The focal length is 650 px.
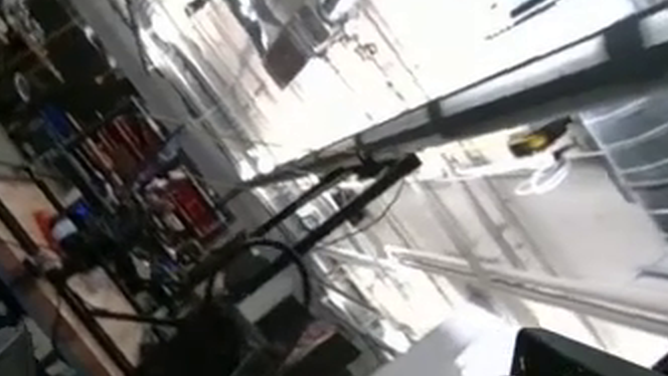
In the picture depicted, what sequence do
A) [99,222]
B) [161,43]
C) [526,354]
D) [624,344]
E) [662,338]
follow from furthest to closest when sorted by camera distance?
[161,43]
[624,344]
[662,338]
[99,222]
[526,354]

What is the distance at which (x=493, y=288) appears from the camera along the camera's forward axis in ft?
16.266

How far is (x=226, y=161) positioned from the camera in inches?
200.72

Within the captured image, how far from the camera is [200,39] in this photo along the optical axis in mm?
5084

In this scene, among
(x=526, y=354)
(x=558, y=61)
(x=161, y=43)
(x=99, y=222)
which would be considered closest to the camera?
(x=526, y=354)

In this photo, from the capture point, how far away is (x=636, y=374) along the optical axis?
0.299 ft

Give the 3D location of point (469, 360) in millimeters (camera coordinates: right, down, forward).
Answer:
(957, 1248, 4808)

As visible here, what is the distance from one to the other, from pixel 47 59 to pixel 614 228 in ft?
12.937

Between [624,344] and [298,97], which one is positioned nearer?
[624,344]

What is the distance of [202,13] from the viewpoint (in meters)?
5.084

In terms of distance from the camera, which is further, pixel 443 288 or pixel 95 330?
pixel 443 288

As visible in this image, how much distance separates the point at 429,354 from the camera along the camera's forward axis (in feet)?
16.022

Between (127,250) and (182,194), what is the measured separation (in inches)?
113.45

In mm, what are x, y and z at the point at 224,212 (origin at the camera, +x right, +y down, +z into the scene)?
(-817, 179, 4785)

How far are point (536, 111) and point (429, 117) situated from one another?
53.8 cm

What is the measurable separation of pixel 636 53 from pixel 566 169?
195.4 centimetres

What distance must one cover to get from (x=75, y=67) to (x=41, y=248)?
3323 millimetres

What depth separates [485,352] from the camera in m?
4.811

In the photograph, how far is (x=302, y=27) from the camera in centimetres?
467.4

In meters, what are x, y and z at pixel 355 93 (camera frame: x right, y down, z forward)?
(0.127, -0.661, 4.798)

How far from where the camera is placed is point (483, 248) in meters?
4.953

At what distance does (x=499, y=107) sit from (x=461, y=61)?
128.6 centimetres

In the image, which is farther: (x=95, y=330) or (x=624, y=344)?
(x=624, y=344)
